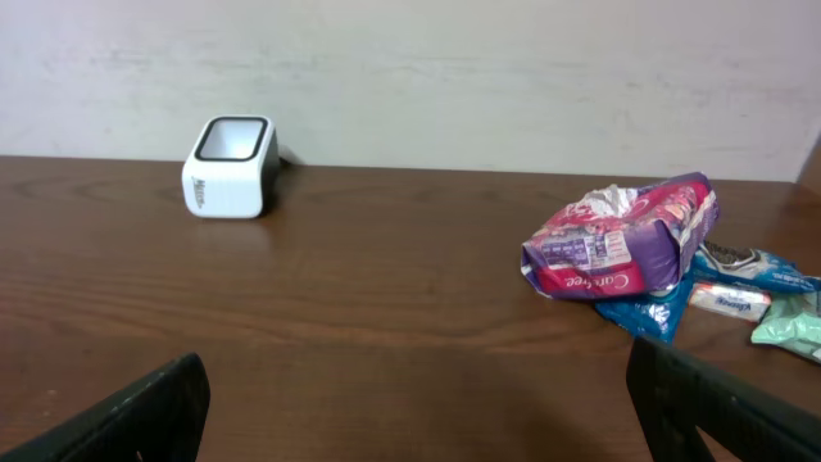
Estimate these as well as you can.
Given that the blue wrapper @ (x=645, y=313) won't move, must the pale green packet go left or right to reach it?
=> Left
To get the printed label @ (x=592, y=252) over to the pale green packet, would it have to go right or left in the image?
=> Right
Is the printed label too wide for a 5.2 centimetres grip? Return a boolean.
=> False
Tell me whether the pale green packet needs to go down or up in the image to reach the printed label.
=> Up
